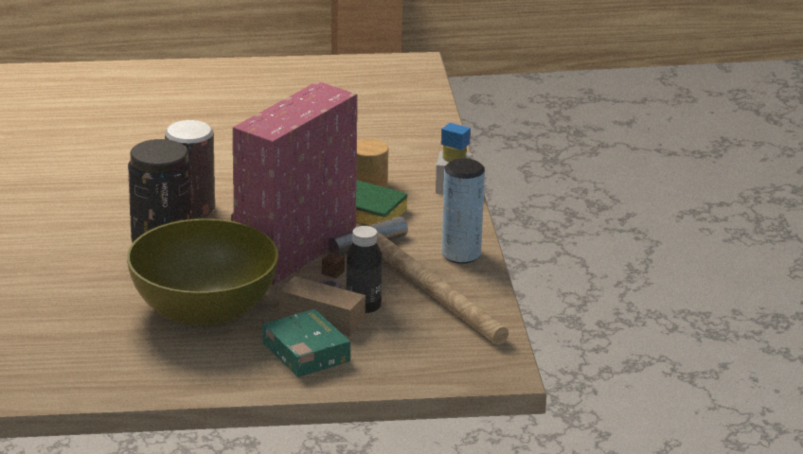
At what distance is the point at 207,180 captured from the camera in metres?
3.043

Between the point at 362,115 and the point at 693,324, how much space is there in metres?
1.528

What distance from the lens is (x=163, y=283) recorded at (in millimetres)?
2874

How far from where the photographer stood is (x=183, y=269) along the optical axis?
2.896 metres

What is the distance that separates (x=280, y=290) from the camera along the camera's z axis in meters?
2.823

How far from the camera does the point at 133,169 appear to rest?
2.932m

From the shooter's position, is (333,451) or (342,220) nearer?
(342,220)

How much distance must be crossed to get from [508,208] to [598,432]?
36.13 inches

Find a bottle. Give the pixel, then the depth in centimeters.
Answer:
[365,267], 282.2 centimeters

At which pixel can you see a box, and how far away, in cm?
(306,342), 273.2 cm

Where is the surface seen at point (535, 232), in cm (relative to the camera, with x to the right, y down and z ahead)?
(30.0, 1.2, 502.0)

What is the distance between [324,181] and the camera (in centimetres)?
293.4

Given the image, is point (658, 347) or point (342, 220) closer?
point (342, 220)

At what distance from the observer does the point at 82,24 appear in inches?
216.45

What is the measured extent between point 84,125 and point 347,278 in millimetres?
647

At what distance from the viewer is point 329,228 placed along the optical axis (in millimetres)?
2978

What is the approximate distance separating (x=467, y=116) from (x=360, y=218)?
249.7 centimetres

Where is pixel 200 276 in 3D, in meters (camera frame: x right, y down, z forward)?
(-0.260, 0.064, 2.898)
